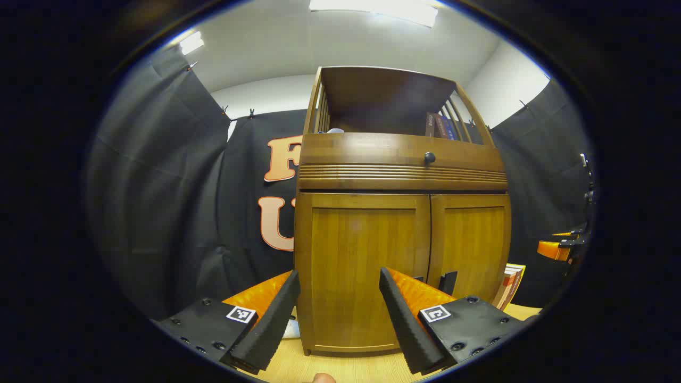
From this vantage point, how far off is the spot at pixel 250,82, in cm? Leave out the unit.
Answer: 177.3
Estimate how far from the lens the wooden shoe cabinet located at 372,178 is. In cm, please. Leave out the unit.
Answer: 33.9
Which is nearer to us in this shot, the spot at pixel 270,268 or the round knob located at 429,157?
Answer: round knob located at 429,157
